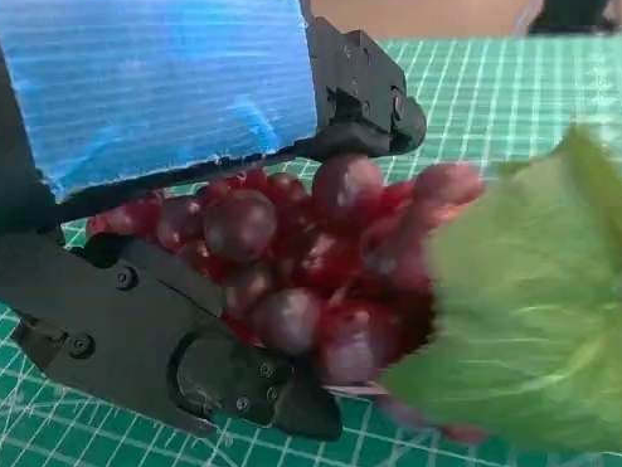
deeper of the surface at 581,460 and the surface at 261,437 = the surface at 261,437
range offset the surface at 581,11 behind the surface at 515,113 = 1418 mm
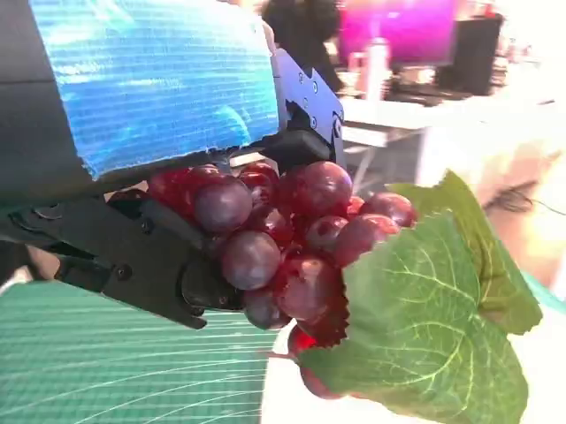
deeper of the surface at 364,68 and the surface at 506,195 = the surface at 506,195
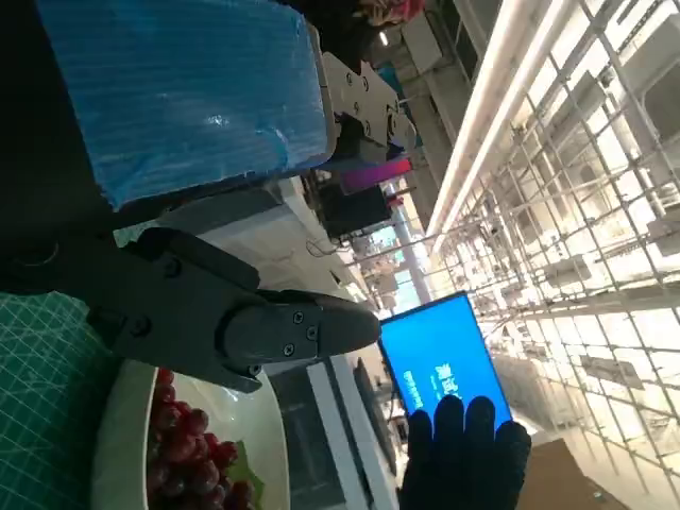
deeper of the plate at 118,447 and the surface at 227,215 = the surface at 227,215
